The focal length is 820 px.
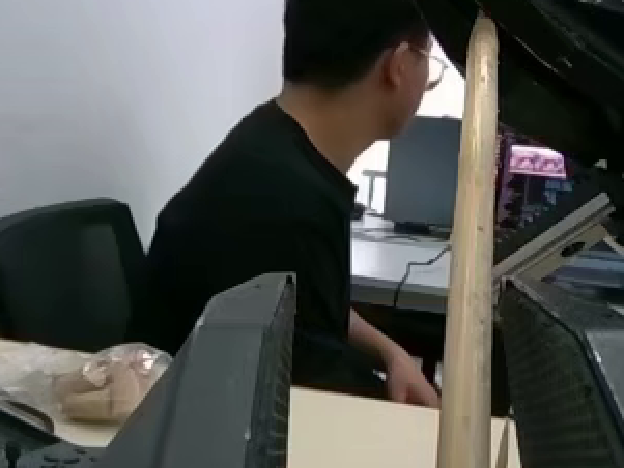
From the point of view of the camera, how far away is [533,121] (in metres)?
0.18

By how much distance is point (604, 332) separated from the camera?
75mm

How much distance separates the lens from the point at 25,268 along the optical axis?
1.02 meters

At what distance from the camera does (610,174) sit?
199mm

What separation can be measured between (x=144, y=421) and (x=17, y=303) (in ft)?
3.25

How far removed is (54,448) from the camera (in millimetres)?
505

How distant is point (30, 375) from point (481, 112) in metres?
0.63

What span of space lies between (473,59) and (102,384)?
1.893ft

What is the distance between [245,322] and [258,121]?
1082mm

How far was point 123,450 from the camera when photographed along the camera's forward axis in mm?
65

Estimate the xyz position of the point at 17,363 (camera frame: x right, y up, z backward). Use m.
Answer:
(-0.249, -0.110, -0.694)

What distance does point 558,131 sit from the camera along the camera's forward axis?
0.611ft

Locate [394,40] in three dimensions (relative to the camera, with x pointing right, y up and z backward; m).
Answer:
(0.108, 0.257, -1.086)

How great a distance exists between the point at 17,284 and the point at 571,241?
0.90m

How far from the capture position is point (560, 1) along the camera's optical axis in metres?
0.15

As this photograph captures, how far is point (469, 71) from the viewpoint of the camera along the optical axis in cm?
12.5

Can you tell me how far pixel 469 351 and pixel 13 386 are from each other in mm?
633

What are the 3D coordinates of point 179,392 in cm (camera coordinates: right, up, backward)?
(-1.1, -1.4, -7.0)
